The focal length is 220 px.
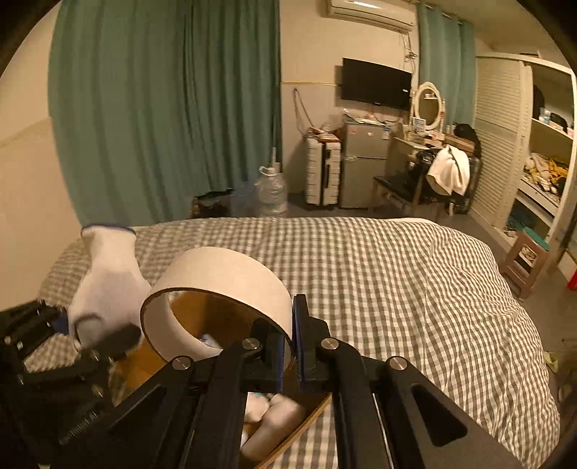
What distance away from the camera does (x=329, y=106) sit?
180.7 centimetres

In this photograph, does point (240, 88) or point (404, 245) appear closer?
point (404, 245)

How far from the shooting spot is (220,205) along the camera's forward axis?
2039 millimetres

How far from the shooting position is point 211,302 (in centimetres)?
30.6

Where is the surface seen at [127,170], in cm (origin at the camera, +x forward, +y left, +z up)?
(104.8, 97.9, 43.9)

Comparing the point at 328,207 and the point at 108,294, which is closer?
the point at 108,294

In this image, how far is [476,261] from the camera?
47.3 cm

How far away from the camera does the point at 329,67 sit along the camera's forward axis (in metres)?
1.58

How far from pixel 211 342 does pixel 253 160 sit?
2133 millimetres

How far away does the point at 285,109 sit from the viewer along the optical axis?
1848 millimetres

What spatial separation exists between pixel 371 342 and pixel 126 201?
139.7 cm

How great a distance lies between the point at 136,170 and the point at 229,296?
4.937ft

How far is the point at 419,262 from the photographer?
455mm

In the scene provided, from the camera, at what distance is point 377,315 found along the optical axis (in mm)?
352

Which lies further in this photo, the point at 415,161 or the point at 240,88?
the point at 240,88

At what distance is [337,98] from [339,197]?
97.6 cm

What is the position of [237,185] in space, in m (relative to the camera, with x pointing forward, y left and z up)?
(2.274, 0.545, 0.607)
